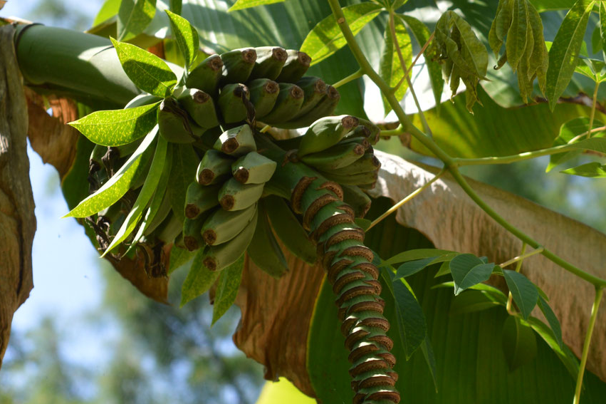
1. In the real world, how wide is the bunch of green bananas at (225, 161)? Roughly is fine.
approximately 28 cm
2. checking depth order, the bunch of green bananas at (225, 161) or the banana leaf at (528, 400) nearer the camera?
the bunch of green bananas
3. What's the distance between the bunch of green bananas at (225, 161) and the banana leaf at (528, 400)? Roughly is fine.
approximately 78 cm
